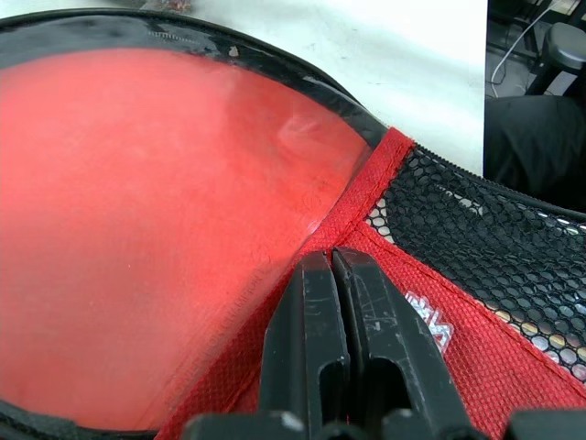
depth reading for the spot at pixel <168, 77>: 6 inches
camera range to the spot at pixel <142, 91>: 5 inches
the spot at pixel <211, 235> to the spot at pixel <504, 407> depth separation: 1 inch
